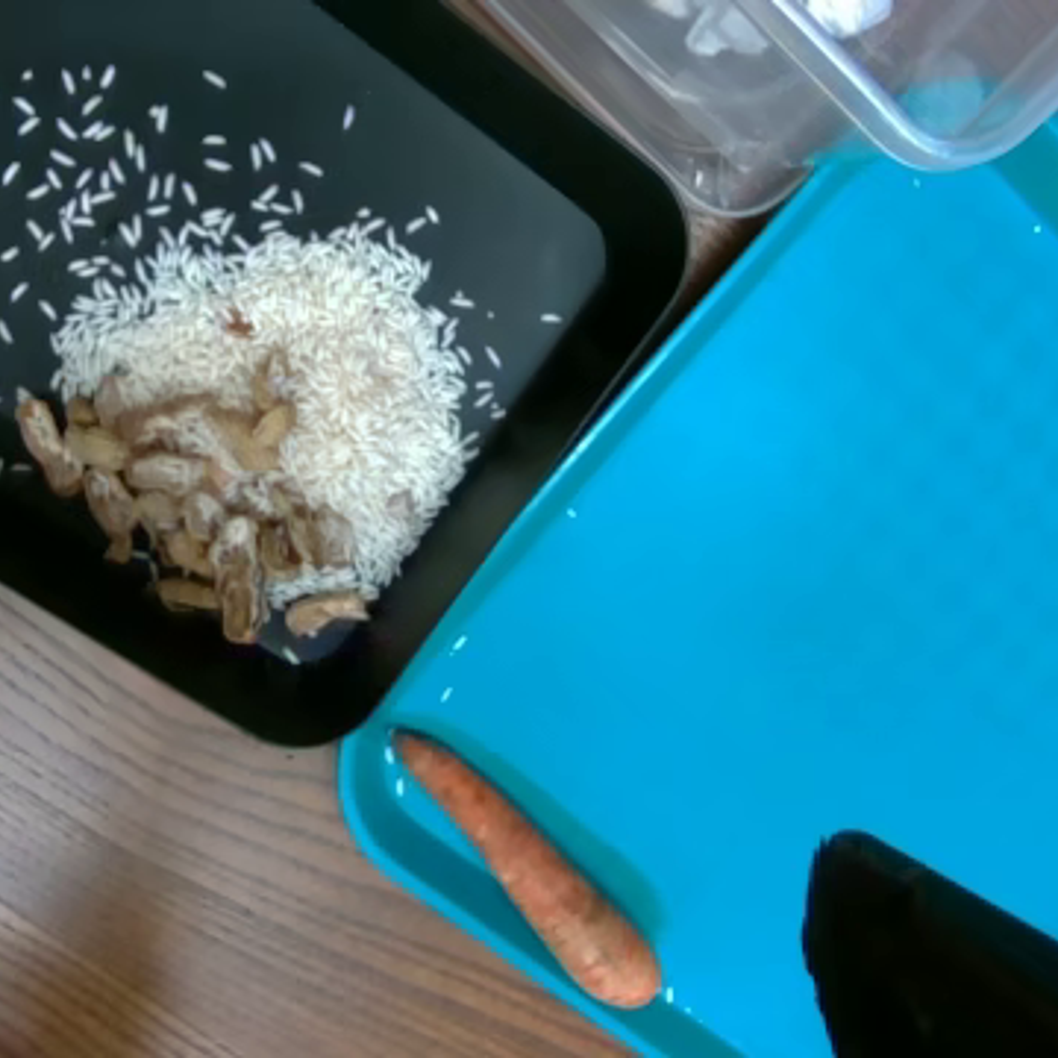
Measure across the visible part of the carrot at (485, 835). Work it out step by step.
True size ≈ 11.9 cm
Edges: (395, 744), (650, 1000)
Size in pixels = √((650 - 395)² + (1000 - 744)²) = 361 px
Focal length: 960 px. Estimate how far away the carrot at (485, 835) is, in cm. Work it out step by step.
Distance from the camera = focal length × true size / size in pixels = 960 × 11.9 / 361 = 31.6 cm
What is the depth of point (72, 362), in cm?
27.8
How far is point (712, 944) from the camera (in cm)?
34.1
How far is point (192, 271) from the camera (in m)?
0.274
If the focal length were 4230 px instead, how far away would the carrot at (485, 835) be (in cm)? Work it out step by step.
Distance from the camera = focal length × true size / size in pixels = 4230 × 11.9 / 361 = 139.4 cm
